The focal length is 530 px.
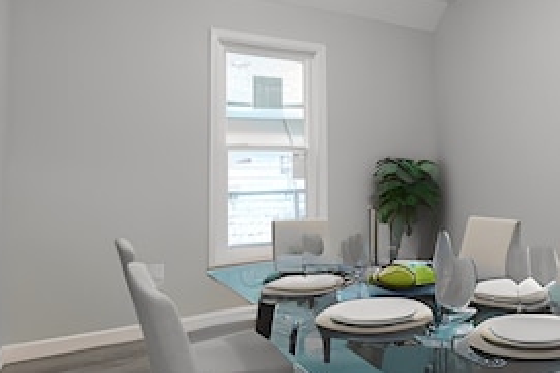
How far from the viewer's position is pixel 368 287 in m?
2.01

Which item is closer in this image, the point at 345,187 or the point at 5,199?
the point at 5,199

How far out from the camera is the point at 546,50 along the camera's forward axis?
11.5 ft

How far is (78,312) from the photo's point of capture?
3799mm

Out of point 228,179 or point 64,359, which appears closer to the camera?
point 64,359

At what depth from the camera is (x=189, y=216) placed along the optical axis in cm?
407

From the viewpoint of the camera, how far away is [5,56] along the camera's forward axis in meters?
3.51

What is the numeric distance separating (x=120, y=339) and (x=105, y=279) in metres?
0.40

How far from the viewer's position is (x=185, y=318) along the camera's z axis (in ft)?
13.5

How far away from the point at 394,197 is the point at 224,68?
1.72 metres

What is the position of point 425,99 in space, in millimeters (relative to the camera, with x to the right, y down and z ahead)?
(1387, -823, 4794)

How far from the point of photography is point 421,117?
15.7 ft

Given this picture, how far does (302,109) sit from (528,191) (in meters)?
1.95

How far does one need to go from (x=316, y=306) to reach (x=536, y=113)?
106 inches

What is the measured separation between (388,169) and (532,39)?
158 centimetres

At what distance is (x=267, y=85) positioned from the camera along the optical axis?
4385 mm

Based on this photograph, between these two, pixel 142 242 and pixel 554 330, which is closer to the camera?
pixel 554 330

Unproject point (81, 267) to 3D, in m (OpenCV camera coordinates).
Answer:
(-1.20, 0.50, 3.81)

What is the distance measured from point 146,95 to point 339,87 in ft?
4.96

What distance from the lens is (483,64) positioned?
4171 mm

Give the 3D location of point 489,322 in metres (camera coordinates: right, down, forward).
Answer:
(0.57, 0.37, 1.37)

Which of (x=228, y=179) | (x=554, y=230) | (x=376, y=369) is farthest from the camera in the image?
(x=228, y=179)

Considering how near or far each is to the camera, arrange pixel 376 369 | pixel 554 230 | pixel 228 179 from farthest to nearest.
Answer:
pixel 228 179 > pixel 554 230 > pixel 376 369
